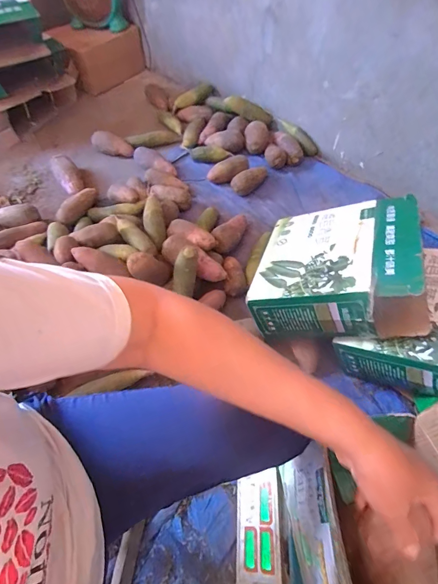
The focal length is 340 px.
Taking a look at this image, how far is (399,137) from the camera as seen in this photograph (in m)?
1.066

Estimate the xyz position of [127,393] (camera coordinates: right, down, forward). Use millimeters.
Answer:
(-118, 131, 439)

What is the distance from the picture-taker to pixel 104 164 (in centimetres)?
125.8

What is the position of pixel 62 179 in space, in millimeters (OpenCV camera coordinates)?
(-510, -365, 1104)

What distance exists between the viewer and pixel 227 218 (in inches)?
44.02

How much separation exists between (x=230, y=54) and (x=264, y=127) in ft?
0.987

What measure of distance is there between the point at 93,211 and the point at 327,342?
0.786 meters

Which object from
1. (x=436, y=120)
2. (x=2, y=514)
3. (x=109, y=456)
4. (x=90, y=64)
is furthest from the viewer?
(x=90, y=64)

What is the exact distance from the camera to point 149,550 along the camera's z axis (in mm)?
637

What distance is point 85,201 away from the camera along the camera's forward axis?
3.478 ft

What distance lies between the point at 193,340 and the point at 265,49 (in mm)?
1285

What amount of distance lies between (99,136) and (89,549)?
123.4 cm

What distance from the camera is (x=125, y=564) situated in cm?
62.6

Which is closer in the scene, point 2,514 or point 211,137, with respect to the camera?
point 2,514

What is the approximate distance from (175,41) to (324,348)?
1.344 m

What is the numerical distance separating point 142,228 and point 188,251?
0.214 meters

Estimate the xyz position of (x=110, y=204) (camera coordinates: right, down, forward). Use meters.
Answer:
(-0.356, -0.287, 1.112)

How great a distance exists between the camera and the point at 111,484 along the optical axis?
38.0 cm

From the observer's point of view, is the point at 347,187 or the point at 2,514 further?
the point at 347,187

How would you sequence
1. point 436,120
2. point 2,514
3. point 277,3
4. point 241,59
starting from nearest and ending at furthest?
1. point 2,514
2. point 436,120
3. point 277,3
4. point 241,59

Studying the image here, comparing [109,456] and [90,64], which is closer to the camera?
[109,456]

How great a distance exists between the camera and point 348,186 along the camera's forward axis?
1215mm

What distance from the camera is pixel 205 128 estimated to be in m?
1.331
